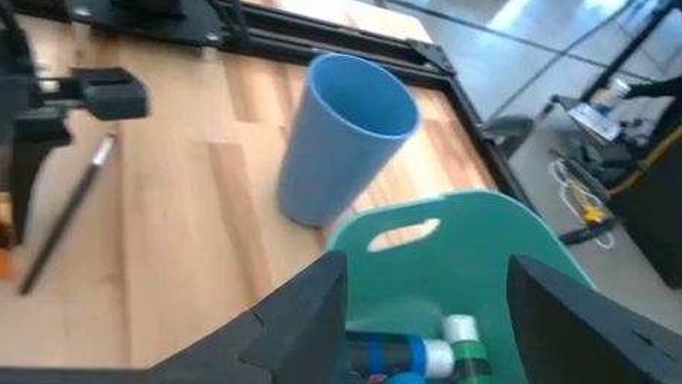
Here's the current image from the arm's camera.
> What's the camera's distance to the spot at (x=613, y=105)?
About 269.7 centimetres.
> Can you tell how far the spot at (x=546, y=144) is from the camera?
About 249.2 centimetres.
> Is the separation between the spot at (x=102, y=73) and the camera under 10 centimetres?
No.
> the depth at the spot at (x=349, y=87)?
About 37.3 centimetres.
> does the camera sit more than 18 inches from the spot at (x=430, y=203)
No.
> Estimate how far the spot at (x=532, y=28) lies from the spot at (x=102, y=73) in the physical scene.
About 386.5 centimetres.
